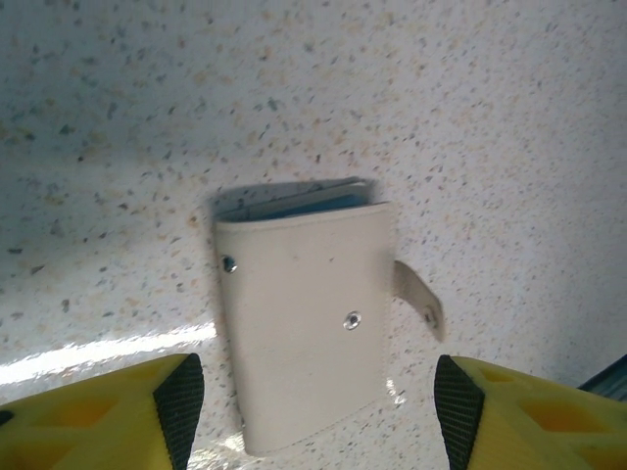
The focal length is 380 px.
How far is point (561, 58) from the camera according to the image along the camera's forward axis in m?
0.246

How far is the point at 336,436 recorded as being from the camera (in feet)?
0.680

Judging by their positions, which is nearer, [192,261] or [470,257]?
[192,261]

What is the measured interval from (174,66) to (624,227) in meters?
0.453

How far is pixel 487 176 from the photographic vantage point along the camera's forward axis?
9.04 inches

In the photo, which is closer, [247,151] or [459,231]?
[247,151]

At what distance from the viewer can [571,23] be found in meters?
0.242

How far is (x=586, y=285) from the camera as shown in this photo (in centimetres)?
36.4

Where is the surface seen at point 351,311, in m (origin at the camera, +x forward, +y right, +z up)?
(0.175, 0.017, -0.035)

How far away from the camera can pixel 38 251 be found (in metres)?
0.111

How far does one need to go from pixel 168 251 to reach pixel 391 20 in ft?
0.434

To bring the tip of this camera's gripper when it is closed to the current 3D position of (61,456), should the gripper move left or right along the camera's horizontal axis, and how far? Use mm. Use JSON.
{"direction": "left", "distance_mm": 39}

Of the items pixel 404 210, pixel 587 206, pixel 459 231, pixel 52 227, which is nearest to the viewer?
pixel 52 227

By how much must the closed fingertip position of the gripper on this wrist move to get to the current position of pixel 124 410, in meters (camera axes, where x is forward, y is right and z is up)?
(-0.030, -0.033, 0.005)

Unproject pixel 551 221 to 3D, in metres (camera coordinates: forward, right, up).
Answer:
(0.291, 0.183, 0.010)

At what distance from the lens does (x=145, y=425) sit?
0.065m

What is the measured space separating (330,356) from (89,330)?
3.87 inches

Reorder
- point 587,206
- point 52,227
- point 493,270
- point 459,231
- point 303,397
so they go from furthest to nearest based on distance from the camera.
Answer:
point 587,206 > point 493,270 > point 459,231 > point 303,397 > point 52,227

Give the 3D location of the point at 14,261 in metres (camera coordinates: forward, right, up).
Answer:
(0.109, -0.086, -0.008)

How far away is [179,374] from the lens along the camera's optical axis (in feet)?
0.260

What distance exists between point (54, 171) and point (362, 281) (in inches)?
4.88

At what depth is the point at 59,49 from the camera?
4.06 inches

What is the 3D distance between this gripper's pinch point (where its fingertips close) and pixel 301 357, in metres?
0.074

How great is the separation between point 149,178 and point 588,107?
1.025 feet

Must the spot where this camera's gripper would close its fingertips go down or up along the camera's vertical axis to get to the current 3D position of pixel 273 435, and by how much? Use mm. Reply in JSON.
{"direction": "down", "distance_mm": 57}

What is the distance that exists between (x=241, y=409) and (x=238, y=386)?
0.55 inches

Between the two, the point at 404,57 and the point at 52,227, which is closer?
the point at 52,227
